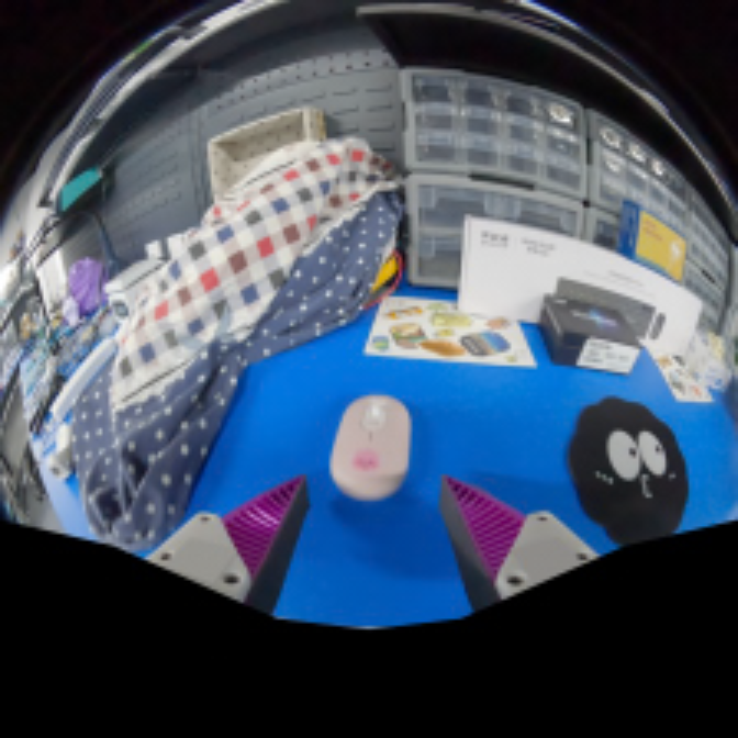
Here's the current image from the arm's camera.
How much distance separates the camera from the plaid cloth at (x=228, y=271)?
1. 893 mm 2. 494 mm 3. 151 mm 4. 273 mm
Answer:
4.
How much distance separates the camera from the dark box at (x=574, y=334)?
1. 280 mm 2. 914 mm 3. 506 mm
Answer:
1.
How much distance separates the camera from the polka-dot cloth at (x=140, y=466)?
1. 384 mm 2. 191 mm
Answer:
2.
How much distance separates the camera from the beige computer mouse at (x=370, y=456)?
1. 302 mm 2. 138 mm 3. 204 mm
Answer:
3.
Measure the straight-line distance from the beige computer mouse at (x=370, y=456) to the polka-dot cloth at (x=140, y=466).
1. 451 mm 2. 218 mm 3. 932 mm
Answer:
2.
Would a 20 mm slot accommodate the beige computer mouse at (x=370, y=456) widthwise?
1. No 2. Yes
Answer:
1.
